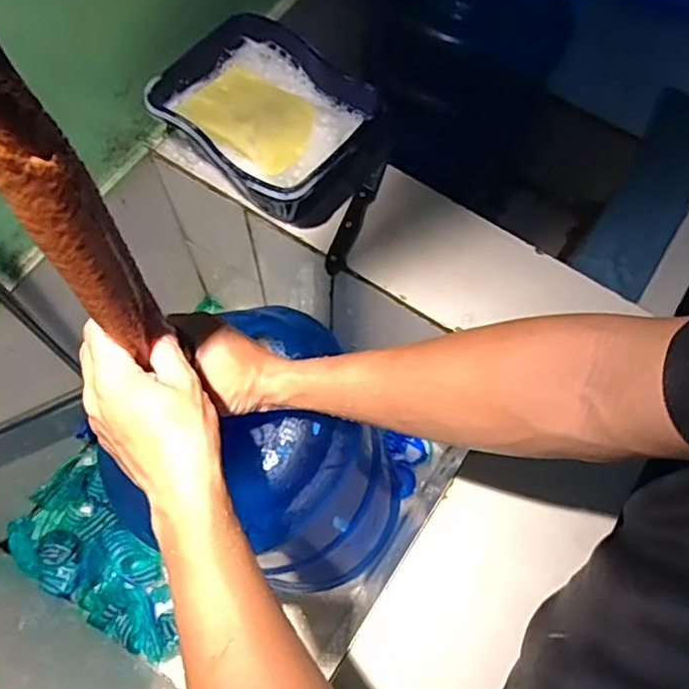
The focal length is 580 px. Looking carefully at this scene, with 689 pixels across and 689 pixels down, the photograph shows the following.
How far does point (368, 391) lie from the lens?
0.40 m

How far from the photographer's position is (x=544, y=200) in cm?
106.7

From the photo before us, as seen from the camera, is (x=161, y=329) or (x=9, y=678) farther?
(x=9, y=678)

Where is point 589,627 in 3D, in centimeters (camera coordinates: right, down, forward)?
(14.4, 16.7, 33.5)

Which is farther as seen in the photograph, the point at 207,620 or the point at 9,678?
the point at 9,678

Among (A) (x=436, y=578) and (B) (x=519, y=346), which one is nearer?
(B) (x=519, y=346)

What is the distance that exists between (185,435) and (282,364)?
0.12 metres

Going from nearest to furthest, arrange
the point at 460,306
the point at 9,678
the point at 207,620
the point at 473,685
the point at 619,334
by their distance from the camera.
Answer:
1. the point at 207,620
2. the point at 619,334
3. the point at 473,685
4. the point at 460,306
5. the point at 9,678

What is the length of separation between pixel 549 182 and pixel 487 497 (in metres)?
0.70

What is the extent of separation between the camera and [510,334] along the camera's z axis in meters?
0.36

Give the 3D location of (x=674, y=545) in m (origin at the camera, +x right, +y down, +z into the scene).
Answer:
(0.185, 0.113, 0.324)

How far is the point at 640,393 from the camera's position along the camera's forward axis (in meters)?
0.30

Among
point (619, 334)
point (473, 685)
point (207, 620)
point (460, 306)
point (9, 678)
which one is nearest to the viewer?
point (207, 620)

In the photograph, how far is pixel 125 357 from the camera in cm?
35.7

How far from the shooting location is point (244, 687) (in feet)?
0.85

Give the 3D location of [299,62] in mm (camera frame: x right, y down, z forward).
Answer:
(-48, -296, 636)

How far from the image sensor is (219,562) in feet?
0.99

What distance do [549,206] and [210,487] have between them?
0.92 metres

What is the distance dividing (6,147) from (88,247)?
0.07 m

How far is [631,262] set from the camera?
2.660 feet

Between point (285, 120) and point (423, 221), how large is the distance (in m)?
0.18

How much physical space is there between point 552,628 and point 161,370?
31.4cm

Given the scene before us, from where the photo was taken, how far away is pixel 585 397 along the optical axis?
1.062ft
